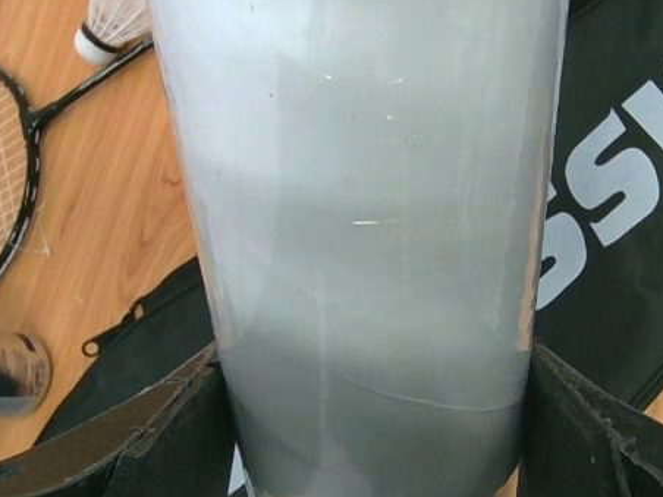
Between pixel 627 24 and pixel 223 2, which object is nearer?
pixel 223 2

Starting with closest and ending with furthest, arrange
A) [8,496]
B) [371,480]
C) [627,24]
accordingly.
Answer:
[8,496], [371,480], [627,24]

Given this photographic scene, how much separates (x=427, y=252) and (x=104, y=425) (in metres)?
0.054

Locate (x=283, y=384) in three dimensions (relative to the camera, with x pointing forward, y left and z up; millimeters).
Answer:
(103, 8, -22)

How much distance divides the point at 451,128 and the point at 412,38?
0.48 inches

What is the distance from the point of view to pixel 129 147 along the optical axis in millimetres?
419

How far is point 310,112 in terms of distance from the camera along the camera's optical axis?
0.080 metres

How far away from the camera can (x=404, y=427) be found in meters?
0.101

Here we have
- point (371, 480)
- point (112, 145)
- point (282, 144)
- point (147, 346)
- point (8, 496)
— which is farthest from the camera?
point (112, 145)

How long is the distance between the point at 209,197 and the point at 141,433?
35 millimetres

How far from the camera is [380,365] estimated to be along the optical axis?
0.096 meters

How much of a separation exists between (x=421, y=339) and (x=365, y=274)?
0.014 metres

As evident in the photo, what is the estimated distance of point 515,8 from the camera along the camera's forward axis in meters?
0.077

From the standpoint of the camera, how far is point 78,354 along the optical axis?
400 millimetres

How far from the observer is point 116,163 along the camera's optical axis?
16.56 inches

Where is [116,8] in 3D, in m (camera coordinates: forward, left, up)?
(0.411, 0.132, 0.148)

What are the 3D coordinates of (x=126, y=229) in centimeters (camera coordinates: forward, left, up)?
(40.5, 12.5, 1.1)

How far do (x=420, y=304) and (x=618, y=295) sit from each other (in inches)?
8.31

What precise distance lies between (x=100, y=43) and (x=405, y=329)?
39.0 centimetres

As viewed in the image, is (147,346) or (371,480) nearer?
(371,480)

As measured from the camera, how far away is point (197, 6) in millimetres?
80

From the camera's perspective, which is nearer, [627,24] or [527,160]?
[527,160]

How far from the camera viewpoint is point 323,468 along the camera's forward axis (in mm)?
108
